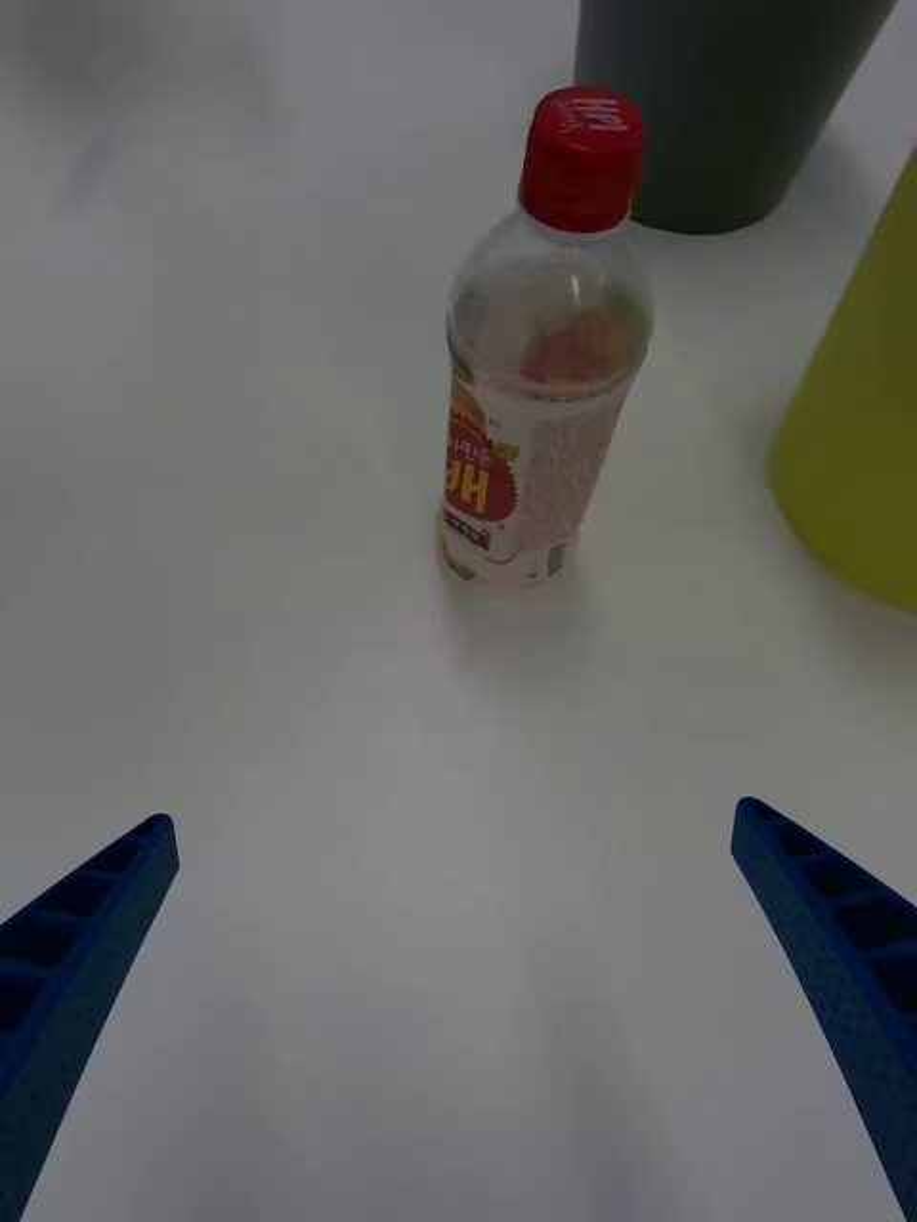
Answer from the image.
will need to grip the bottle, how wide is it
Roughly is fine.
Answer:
roughly 0.06 metres
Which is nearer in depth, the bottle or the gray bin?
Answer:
the bottle
